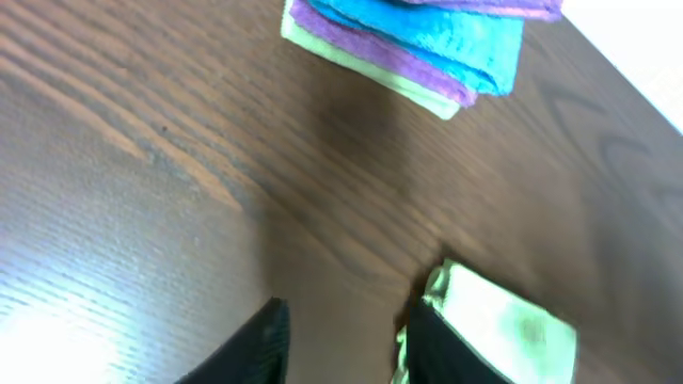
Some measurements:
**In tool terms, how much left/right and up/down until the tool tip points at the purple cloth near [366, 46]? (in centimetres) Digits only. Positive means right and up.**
+1.5, +5.8

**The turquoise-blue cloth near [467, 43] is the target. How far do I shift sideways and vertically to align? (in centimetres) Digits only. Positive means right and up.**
+7.5, +6.2

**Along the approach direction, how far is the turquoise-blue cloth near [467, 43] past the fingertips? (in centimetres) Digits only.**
15.6

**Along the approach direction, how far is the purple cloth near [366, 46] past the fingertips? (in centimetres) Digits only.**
17.8

